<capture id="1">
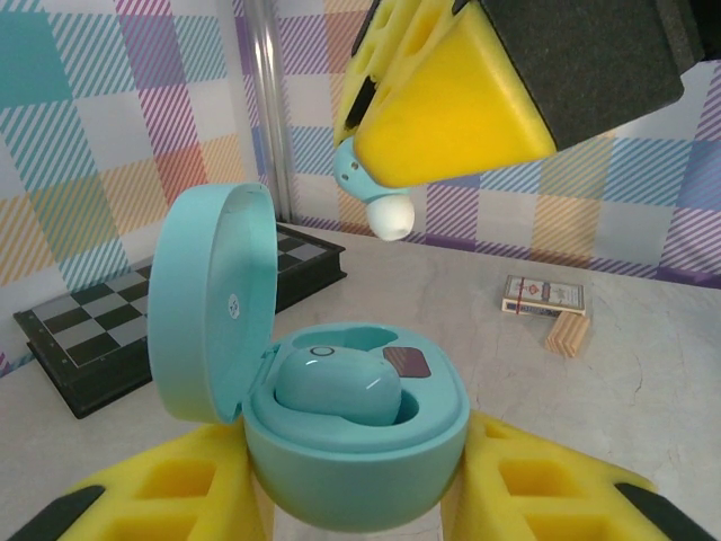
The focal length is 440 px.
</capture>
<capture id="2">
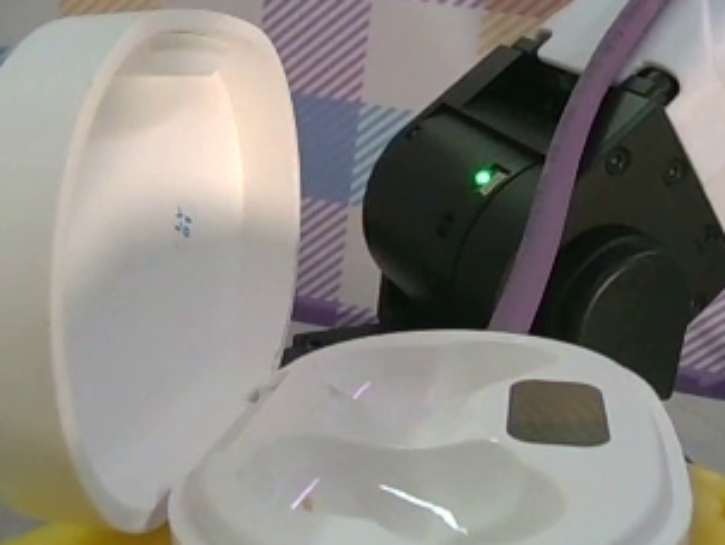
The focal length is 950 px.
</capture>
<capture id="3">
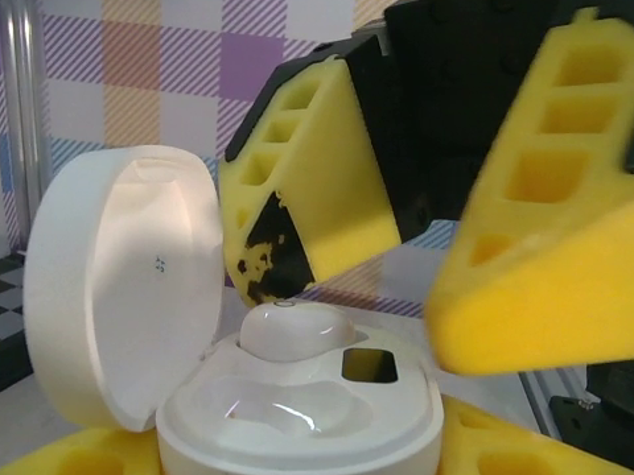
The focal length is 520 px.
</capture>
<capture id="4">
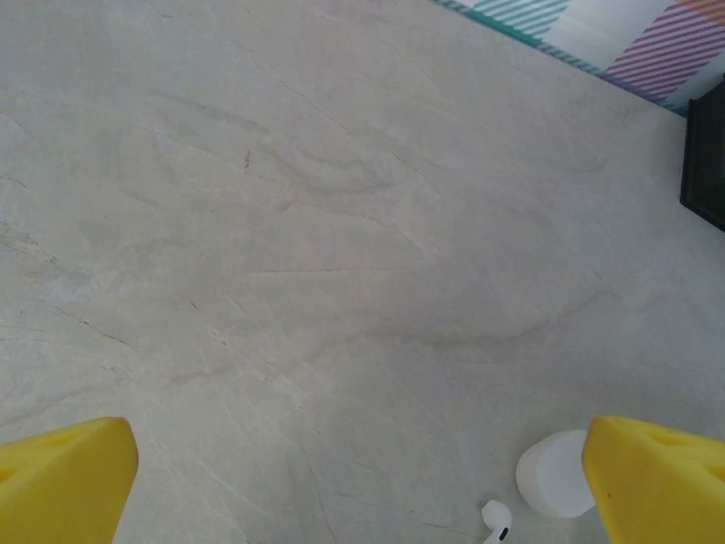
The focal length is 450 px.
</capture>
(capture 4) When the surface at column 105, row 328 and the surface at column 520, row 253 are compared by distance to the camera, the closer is the surface at column 105, row 328.
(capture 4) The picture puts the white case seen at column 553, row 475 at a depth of 9.9 inches.
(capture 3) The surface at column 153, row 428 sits 2.7 inches from the camera.
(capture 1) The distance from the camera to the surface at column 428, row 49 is 3.2 inches.
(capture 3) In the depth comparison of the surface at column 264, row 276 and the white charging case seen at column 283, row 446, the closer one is the white charging case seen at column 283, row 446.
